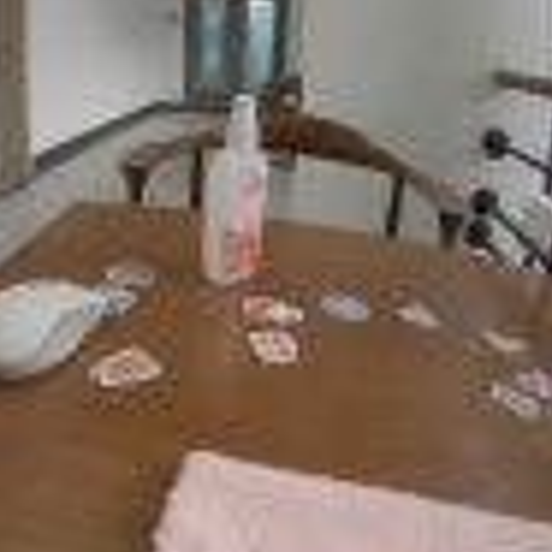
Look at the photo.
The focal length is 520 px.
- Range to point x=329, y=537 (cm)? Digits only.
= 20.2
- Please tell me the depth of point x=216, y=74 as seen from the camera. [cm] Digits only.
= 670.7
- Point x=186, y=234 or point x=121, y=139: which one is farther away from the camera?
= point x=121, y=139
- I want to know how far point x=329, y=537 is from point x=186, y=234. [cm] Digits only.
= 37.7
